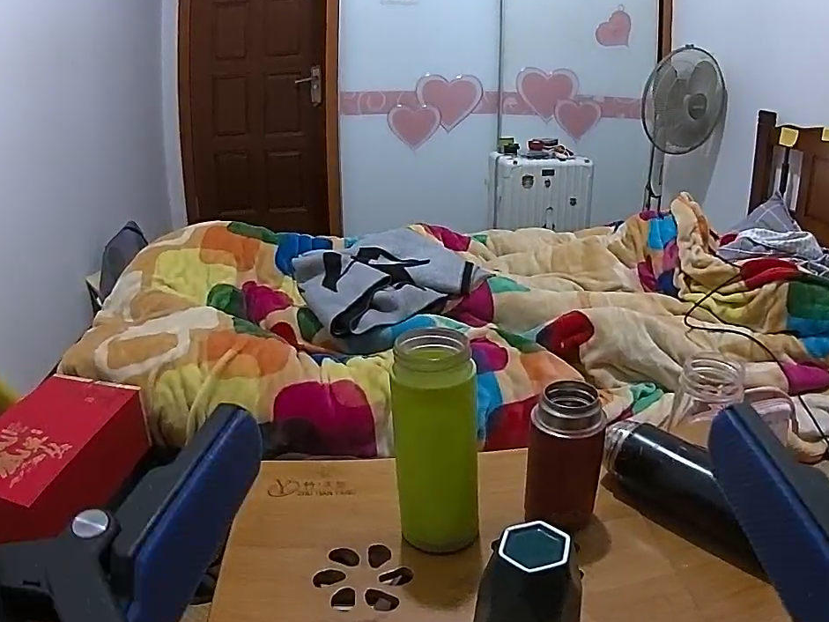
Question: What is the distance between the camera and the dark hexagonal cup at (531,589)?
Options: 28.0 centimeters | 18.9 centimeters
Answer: 28.0 centimeters

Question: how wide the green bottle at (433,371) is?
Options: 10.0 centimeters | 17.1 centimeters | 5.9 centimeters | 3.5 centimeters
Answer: 5.9 centimeters

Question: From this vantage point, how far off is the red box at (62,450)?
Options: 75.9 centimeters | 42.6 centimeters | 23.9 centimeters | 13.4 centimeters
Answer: 42.6 centimeters

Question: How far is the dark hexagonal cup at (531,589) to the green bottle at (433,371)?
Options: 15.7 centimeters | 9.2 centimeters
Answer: 15.7 centimeters

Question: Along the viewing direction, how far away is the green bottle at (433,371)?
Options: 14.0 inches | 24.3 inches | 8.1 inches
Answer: 14.0 inches

